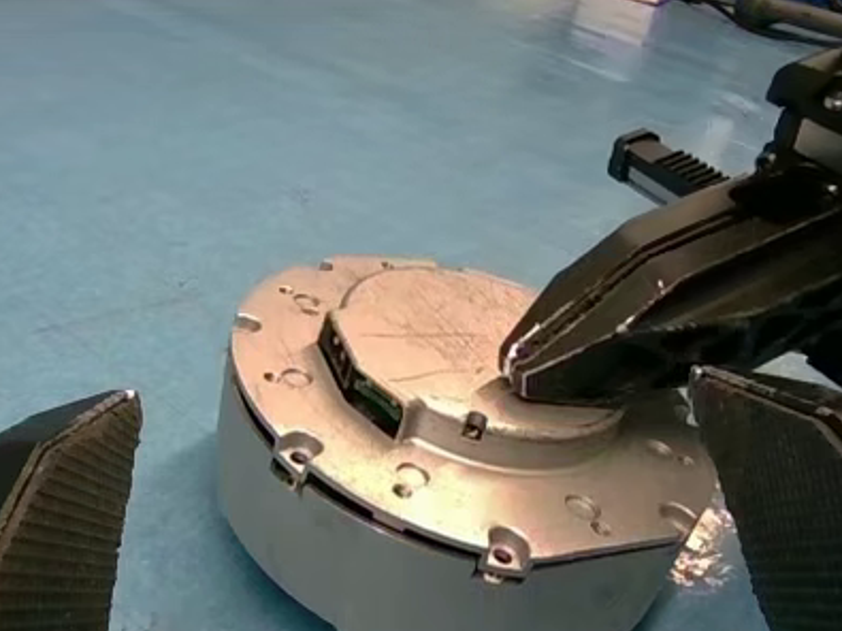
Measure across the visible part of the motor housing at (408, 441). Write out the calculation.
Actual size ≈ 9.1 cm
Endpoints: (236, 314), (644, 615)
Size in pixels = sqrt((644 - 236)^2 + (615 - 314)^2) = 507 px
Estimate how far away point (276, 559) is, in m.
0.14
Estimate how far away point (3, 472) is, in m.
0.08
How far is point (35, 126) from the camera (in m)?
0.33
